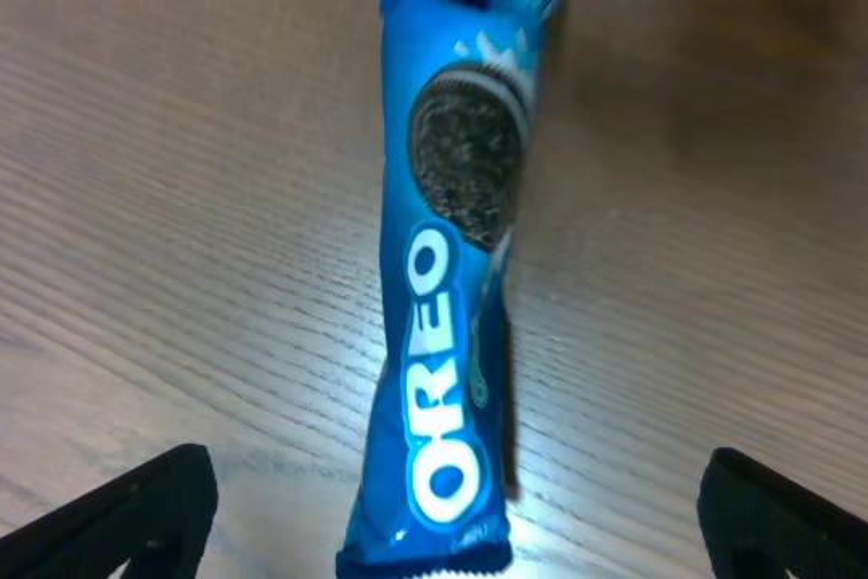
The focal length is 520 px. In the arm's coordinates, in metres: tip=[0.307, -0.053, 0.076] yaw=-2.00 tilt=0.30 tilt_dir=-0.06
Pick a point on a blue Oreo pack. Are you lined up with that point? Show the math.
Blue Oreo pack: pixel (428, 525)
Where the gripper would land: (468, 388)
Offset right in the picture ~ -0.011 m
Offset up in the picture ~ -0.043 m
Picture right, in the arm's axes = (cos(yaw), sin(yaw)) = (cos(-2.00), sin(-2.00)) = (-0.416, -0.909)
Picture up, in the arm's axes = (-sin(yaw), cos(yaw)) = (0.909, -0.416)
Move = offset right * picture right + offset up * picture up = -0.011 * (-0.416, -0.909) + (-0.043) * (0.909, -0.416) = (-0.035, 0.028) m
New position = tip + move = (0.307, -0.053) + (-0.035, 0.028) = (0.272, -0.025) m
Length of the move = sqrt((-0.035)**2 + 0.028**2) = 0.045 m
Lined up (within 0.02 m)? 0.045 >= 0.02, so no
